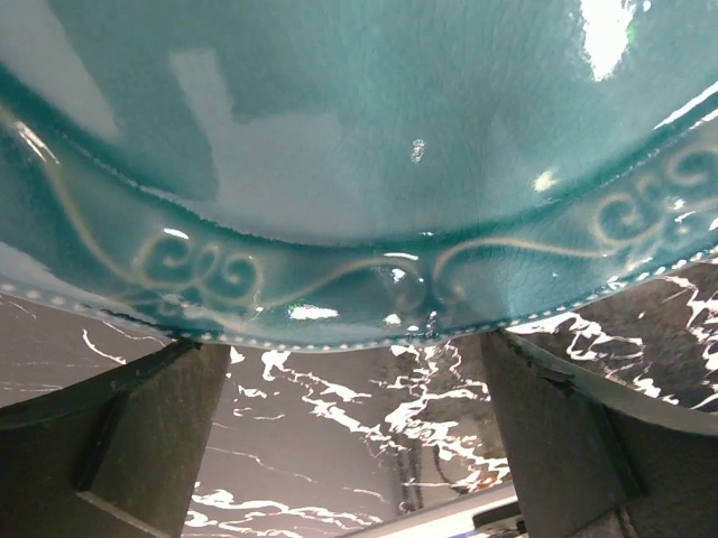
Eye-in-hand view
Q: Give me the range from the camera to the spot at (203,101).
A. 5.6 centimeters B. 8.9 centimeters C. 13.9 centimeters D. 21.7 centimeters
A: B
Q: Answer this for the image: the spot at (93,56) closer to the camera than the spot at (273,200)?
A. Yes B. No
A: A
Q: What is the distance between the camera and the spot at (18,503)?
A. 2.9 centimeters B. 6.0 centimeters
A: B
